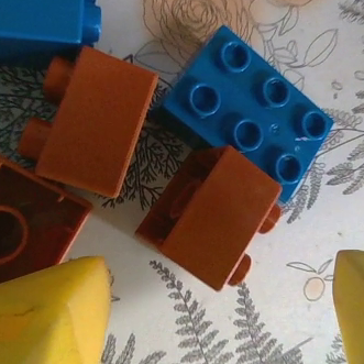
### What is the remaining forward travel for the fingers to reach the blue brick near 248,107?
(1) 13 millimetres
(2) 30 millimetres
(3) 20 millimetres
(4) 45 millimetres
4

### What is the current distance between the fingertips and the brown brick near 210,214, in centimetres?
1.6 centimetres.

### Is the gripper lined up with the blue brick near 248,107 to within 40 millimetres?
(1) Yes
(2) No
1

